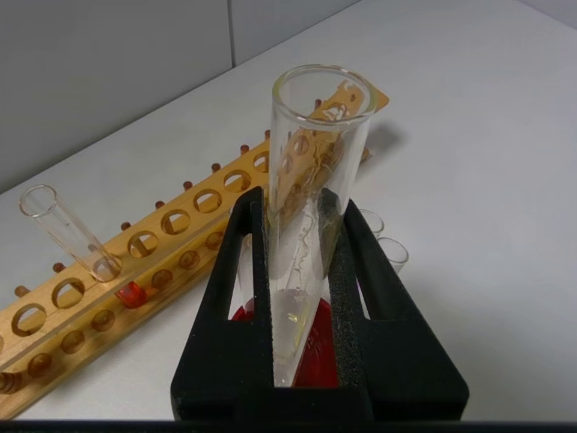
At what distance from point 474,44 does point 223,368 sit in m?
0.593

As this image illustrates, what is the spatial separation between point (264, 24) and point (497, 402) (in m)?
0.467

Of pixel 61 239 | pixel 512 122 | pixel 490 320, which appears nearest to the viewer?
pixel 61 239

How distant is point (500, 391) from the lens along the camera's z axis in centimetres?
32.0

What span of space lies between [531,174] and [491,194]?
5.6 centimetres

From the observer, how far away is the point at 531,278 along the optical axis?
370mm

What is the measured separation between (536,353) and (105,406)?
35.5 cm

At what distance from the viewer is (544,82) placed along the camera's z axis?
502 millimetres

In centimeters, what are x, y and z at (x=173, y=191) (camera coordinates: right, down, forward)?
(-12.2, -2.6, 40.0)

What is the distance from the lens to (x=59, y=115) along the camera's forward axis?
0.383m

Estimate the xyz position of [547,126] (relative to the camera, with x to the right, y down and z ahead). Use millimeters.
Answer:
(297, -103, 465)

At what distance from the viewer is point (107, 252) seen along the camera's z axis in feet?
0.799

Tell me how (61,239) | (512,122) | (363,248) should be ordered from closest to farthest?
(363,248) → (61,239) → (512,122)

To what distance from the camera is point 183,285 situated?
0.340 metres

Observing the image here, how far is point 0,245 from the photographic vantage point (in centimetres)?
36.0

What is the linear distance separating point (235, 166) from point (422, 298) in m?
0.203

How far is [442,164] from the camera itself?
433 millimetres

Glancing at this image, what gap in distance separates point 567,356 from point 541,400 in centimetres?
4.6

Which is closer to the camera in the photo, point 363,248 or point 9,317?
point 363,248

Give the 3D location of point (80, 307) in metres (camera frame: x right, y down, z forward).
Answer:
(-0.140, 0.061, 0.250)

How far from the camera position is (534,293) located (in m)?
0.363

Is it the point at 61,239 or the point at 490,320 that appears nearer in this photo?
the point at 61,239

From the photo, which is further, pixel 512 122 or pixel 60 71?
pixel 512 122
